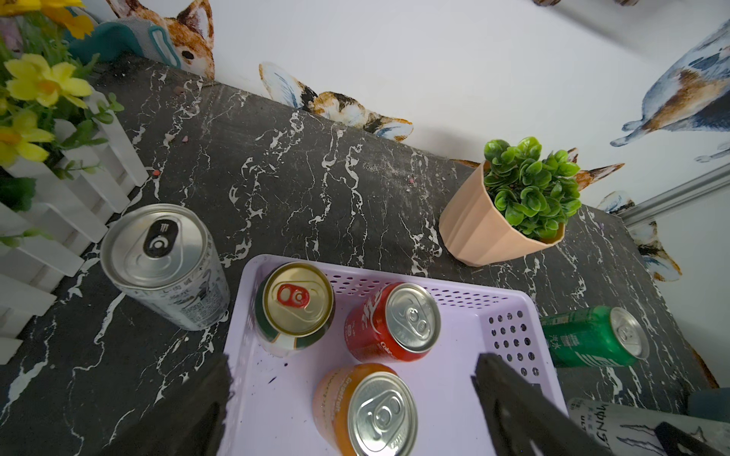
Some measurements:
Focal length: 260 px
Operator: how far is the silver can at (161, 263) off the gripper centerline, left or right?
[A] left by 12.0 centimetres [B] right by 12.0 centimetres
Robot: A
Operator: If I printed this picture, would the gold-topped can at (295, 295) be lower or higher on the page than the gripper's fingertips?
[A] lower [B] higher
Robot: B
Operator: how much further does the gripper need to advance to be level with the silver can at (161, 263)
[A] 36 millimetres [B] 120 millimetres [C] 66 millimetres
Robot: C
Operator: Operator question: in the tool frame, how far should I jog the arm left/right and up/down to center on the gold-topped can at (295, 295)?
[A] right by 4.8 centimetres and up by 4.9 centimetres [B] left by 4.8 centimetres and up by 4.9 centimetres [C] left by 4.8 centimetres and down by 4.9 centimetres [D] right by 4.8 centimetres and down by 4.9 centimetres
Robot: C
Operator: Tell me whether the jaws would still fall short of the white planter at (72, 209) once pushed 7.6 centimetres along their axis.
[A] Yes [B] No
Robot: A
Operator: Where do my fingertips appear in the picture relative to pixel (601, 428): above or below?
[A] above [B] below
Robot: A
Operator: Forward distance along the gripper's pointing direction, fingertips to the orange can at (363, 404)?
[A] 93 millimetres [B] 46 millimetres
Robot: B
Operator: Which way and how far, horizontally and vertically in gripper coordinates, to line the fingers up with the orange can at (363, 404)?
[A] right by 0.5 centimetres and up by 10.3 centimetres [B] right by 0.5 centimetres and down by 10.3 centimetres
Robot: B
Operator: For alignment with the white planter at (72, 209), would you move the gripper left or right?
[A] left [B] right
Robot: A
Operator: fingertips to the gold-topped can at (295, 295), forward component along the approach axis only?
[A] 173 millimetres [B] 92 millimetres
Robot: B
